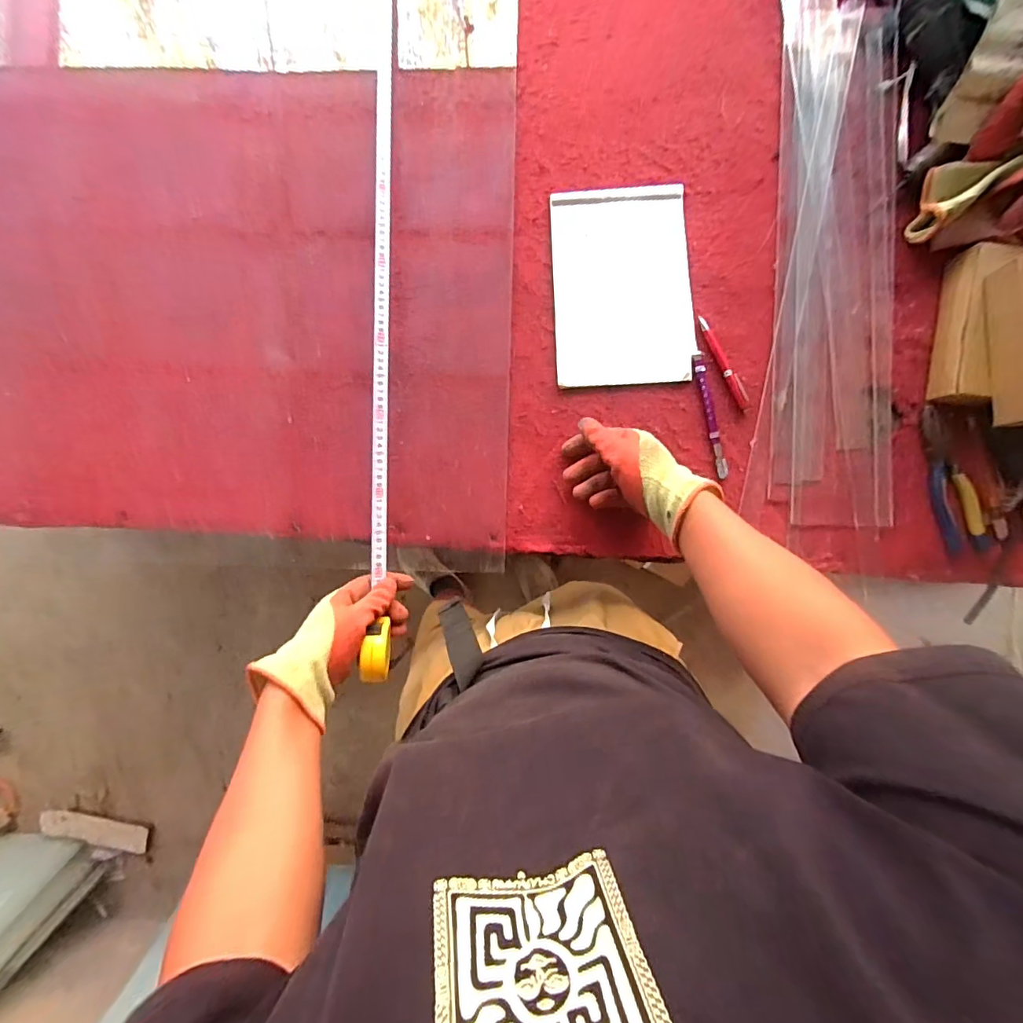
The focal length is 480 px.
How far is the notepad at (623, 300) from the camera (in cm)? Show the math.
Edges: (623, 189), (623, 386)
Real span: about 26.4 cm
Apparent span = 386 - 189 = 197 px
Distance = focal length * real span / apparent span = 480 * 26.4 / 197 = 64.3 cm
